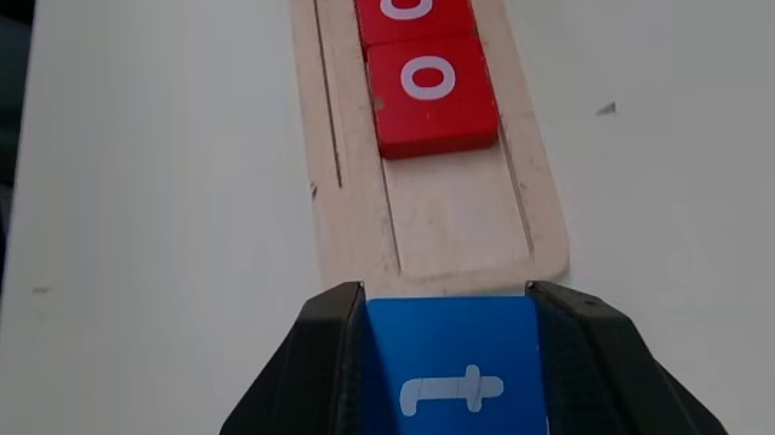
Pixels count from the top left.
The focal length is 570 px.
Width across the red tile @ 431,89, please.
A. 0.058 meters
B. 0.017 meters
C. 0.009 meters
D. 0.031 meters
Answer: D
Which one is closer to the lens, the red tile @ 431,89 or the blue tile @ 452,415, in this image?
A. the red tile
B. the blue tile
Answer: B
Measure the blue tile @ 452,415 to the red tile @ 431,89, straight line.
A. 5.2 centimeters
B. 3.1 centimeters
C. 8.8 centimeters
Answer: C
